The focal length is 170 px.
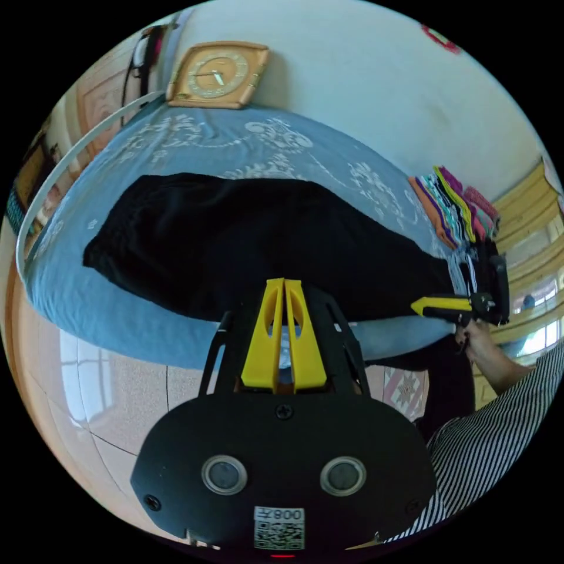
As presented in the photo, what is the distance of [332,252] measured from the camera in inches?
12.81

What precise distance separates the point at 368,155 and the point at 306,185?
2.208 feet

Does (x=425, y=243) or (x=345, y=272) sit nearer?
(x=345, y=272)

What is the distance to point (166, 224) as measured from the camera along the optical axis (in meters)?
0.224

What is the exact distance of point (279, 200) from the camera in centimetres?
30.6

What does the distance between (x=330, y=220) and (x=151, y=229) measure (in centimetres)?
35.5

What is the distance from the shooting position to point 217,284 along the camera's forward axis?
23.6 centimetres

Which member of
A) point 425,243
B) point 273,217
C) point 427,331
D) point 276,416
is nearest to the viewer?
point 276,416

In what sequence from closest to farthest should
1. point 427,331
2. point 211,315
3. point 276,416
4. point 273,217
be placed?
point 276,416 < point 211,315 < point 273,217 < point 427,331

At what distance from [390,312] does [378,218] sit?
0.312 m

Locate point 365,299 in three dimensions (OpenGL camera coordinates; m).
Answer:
(0.172, -0.024, -0.327)

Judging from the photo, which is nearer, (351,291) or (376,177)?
(351,291)

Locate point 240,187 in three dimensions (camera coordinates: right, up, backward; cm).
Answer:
(-8.2, 19.2, -27.5)

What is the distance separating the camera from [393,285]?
367mm

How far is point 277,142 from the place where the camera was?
0.426 meters

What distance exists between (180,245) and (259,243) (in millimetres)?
131

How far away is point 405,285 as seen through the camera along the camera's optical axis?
0.384 metres

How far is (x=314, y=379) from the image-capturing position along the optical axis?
62 mm

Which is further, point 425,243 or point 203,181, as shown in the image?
point 425,243

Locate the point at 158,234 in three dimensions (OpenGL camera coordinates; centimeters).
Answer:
(-20.6, 8.7, -21.7)

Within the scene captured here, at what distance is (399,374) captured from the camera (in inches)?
41.92

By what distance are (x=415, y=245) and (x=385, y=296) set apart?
0.309m

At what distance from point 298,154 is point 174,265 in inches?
19.79
